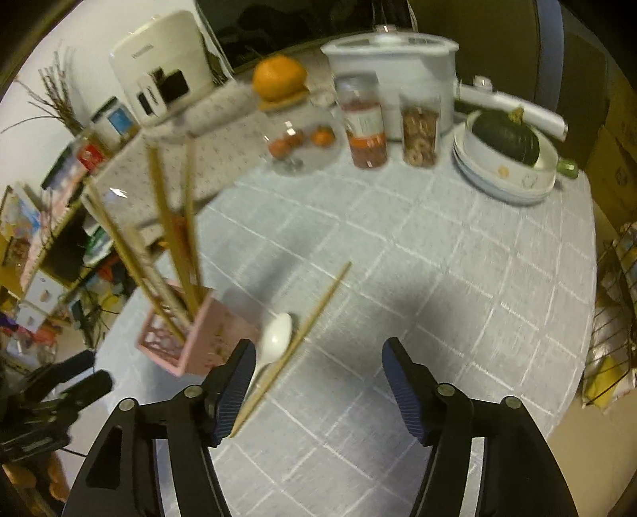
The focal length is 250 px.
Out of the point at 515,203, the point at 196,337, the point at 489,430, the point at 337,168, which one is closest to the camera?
the point at 489,430

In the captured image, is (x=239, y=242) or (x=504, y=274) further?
(x=239, y=242)

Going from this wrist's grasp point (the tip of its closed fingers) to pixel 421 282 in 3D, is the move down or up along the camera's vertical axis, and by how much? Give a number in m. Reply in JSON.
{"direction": "up", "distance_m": 0.034}

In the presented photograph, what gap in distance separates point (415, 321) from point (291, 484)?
0.209 meters

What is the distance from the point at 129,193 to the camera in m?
0.507

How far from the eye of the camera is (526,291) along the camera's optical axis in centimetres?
20.3

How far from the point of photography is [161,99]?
1.089 ft

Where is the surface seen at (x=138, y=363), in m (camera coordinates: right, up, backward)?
(-0.283, -0.131, -0.288)

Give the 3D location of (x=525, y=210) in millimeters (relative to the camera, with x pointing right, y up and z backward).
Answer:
(287, 97, -243)

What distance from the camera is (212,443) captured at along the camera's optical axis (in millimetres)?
61

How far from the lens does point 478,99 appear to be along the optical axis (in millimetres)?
249

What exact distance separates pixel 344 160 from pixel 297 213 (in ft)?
0.426

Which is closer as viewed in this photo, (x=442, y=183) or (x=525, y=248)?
(x=525, y=248)

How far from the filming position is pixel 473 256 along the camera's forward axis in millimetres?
240

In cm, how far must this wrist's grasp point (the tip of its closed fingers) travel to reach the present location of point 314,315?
13.0

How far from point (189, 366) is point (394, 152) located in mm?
404

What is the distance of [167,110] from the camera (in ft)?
1.275

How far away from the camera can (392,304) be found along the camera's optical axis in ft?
0.796

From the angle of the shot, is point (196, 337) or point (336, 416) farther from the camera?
point (336, 416)

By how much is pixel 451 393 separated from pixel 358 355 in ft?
0.536

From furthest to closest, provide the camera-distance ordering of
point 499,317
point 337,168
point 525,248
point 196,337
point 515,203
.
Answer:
point 337,168 → point 515,203 → point 525,248 → point 499,317 → point 196,337

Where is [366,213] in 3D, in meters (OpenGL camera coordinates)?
(0.059, 0.085, -0.304)

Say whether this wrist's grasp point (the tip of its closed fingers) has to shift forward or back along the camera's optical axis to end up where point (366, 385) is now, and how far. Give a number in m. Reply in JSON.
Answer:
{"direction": "forward", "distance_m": 0.083}

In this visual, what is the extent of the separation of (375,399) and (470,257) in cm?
18.5

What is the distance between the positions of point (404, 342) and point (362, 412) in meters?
0.078

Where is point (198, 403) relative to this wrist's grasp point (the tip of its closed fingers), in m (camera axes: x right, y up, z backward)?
(-0.041, -0.005, 0.063)

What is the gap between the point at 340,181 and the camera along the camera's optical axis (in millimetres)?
345
